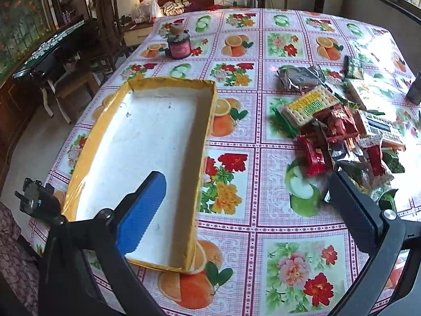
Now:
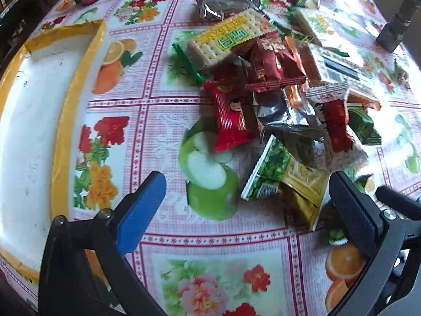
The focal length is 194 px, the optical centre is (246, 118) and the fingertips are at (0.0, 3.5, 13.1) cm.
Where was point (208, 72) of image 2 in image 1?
[299, 129]
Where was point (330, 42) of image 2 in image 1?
[372, 105]
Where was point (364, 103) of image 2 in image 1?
[394, 147]
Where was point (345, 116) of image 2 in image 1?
[380, 155]
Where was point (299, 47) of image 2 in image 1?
[353, 113]
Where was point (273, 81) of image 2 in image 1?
[341, 135]
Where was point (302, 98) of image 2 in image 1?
[355, 145]
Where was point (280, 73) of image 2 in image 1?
[344, 131]
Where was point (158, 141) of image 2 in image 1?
[270, 170]
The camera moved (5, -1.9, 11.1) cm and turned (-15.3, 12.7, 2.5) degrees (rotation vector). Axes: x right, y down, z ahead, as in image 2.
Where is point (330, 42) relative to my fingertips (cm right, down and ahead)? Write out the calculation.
Match in image 1: (372, 105)
Lens distortion: too large to triangulate
Depth ≈ 22.7 cm
Right of the camera ≈ 11.2 cm
Down from the camera ≈ -10.1 cm
Offset = (right, down, depth) - fingertips = (11.2, -10.1, 22.7) - (0.0, 3.5, 13.1) = (11.2, -13.6, 9.6) cm
Between the fingers? no
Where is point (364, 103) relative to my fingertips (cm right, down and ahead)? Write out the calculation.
Match in image 1: (394, 147)
Lens distortion: too large to triangulate
Depth ≈ 19.3 cm
Right of the camera ≈ 13.6 cm
Down from the camera ≈ -1.7 cm
Offset = (right, down, depth) - fingertips = (13.6, -1.7, 19.3) - (0.0, 3.5, 13.1) = (13.6, -5.2, 6.2) cm
Between the fingers? no
